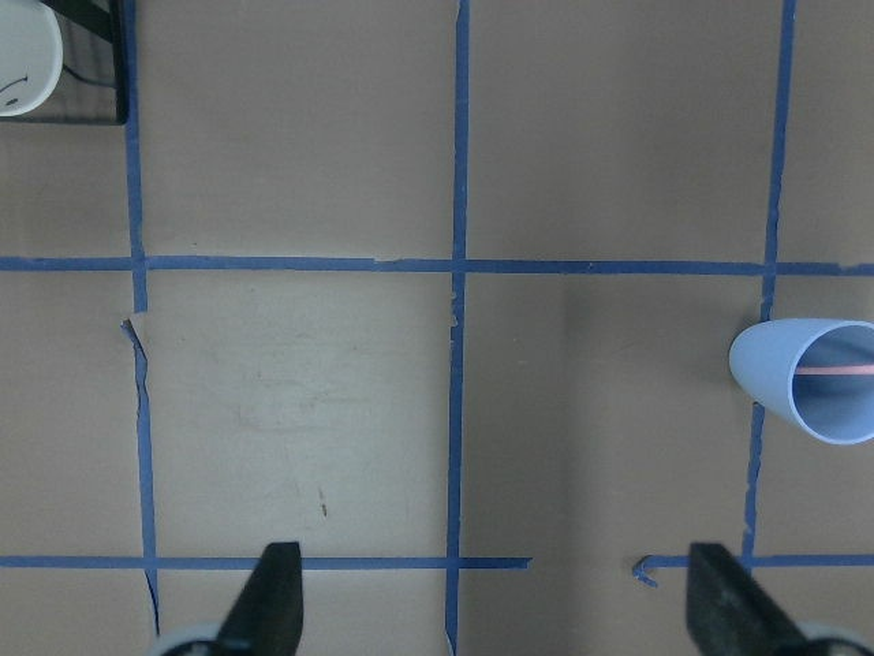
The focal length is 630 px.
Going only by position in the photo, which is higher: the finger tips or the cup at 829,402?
The cup at 829,402.
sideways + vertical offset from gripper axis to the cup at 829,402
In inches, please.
10.3 in right, 1.0 in down.
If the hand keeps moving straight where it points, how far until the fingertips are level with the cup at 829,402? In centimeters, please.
~28.8 cm.
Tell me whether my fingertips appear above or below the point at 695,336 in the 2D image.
Below.
